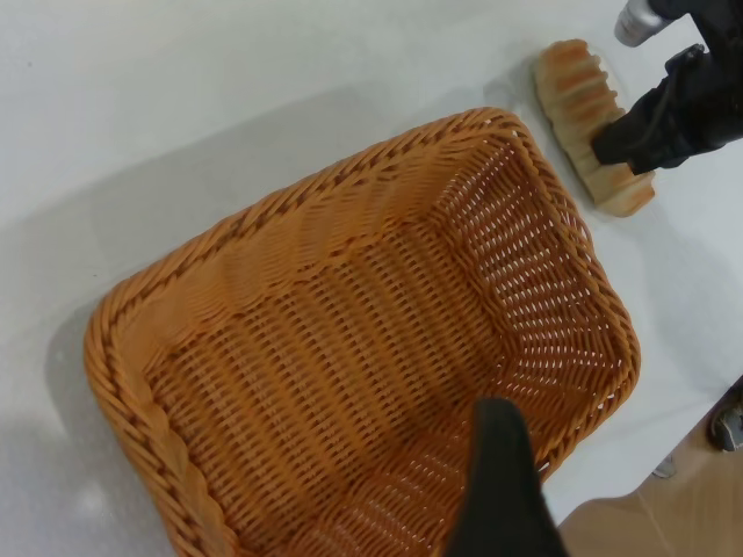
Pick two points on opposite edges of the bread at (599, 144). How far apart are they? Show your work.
Physical size ≈ 15.2 cm
Edge pixels: (553, 45), (632, 214)
Size in the image = √((632 - 553)² + (214 - 45)²) = 187 px
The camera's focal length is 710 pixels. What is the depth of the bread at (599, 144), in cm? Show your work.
Depth = focal length × physical size / size in the image = 710 × 15.2 / 187 = 57.7 cm
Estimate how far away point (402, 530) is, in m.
0.384
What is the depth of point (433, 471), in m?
0.423
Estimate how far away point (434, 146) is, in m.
0.417
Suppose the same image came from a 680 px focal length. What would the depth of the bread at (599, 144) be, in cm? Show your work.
Depth = focal length × physical size / size in the image = 680 × 15.2 / 187 = 55.3 cm
